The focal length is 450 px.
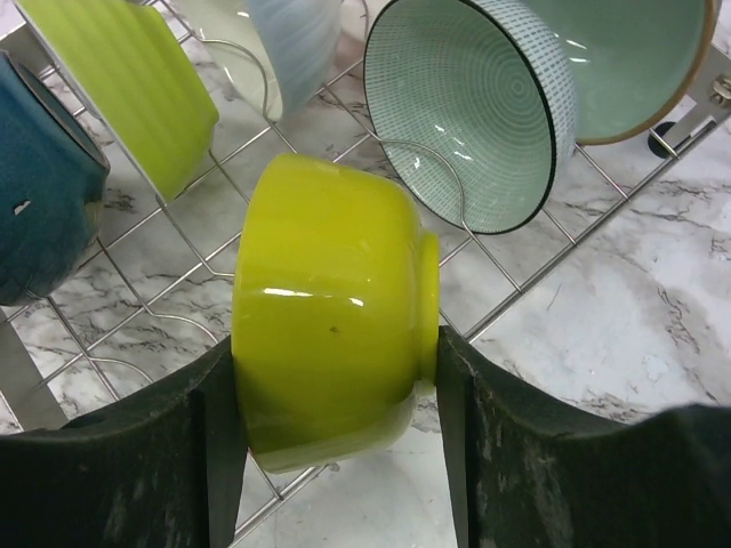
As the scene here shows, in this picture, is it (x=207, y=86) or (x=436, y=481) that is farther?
(x=207, y=86)

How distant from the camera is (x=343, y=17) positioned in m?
0.32

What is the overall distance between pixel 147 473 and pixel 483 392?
0.198ft

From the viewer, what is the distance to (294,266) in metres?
0.11

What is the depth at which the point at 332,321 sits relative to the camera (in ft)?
0.37

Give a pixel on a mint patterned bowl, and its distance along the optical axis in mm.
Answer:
[479, 114], 231 mm

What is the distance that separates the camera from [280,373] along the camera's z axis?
4.40 inches

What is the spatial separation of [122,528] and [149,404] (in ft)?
0.08

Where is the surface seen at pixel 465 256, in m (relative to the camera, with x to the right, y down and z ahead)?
(0.060, -0.013, 0.278)

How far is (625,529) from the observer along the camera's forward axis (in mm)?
43

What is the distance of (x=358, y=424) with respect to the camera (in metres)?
0.12

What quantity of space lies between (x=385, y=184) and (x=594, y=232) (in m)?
0.19

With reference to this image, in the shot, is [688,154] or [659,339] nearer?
[659,339]

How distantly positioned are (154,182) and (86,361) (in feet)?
0.47

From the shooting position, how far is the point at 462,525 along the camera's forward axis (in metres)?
0.10

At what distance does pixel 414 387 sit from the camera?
0.13m

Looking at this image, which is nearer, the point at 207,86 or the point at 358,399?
the point at 358,399

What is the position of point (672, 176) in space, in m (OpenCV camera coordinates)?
(0.195, -0.065, 0.284)
